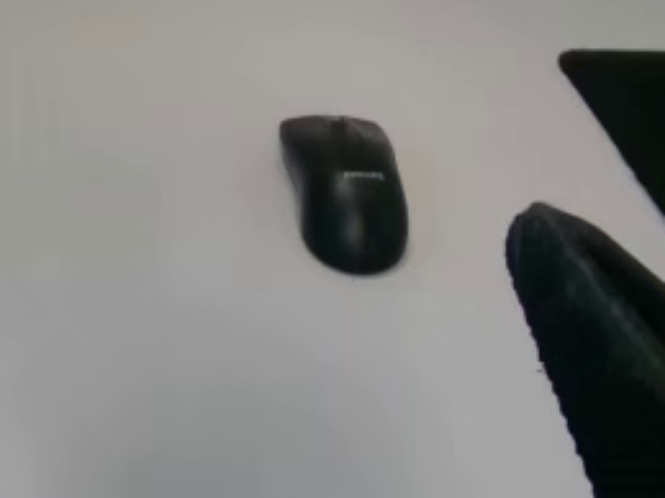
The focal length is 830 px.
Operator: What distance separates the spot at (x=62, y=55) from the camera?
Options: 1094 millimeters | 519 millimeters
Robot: 519 millimeters
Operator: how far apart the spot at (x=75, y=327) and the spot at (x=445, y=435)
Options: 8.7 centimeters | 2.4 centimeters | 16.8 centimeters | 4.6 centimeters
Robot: 16.8 centimeters
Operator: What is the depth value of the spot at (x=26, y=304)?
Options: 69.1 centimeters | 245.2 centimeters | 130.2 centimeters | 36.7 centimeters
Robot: 36.7 centimeters
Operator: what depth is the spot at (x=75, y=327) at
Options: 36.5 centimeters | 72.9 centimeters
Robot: 36.5 centimeters
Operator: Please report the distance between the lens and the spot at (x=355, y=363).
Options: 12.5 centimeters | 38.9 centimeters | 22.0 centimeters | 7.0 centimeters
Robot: 38.9 centimeters
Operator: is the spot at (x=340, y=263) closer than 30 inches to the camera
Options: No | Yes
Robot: Yes
